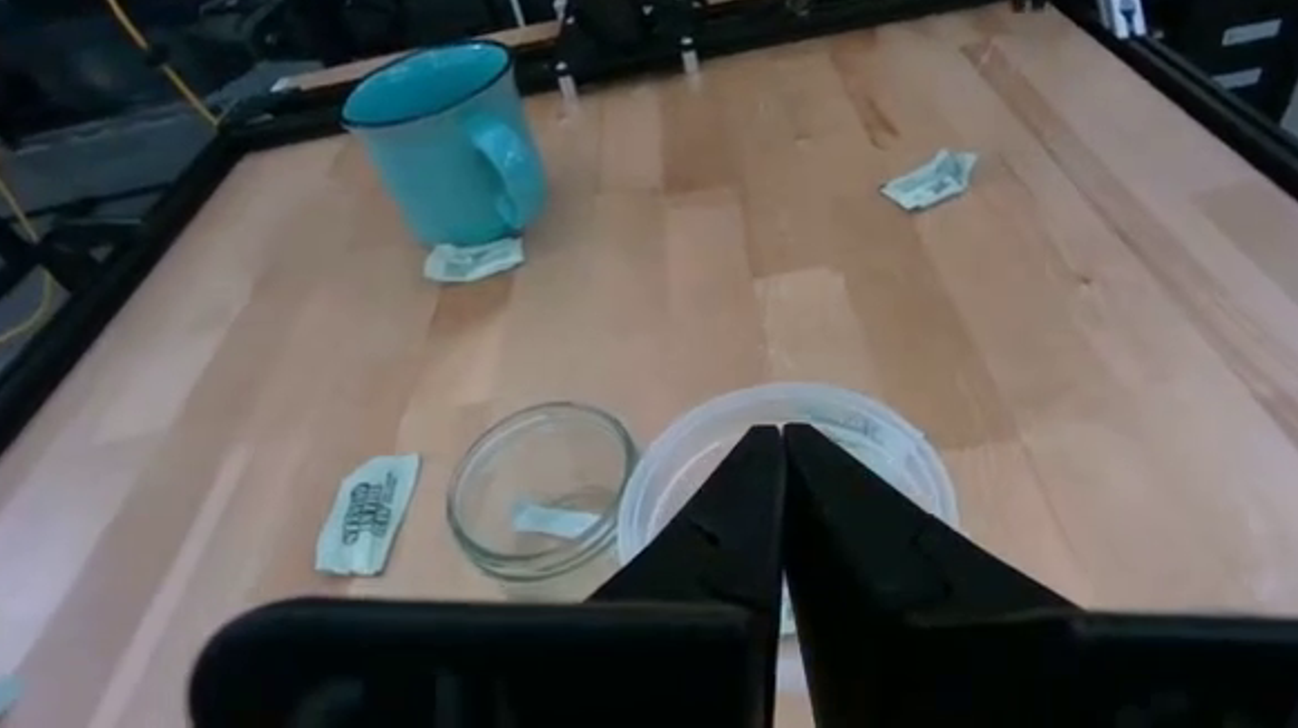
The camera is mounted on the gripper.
From end to end, how long is the teal ceramic mug at (434, 115)? ~127mm.
Let me know the depth of the teal ceramic mug at (434, 115). ~399mm.
Do you know how wide the teal ceramic mug at (434, 115) is? ~90mm.
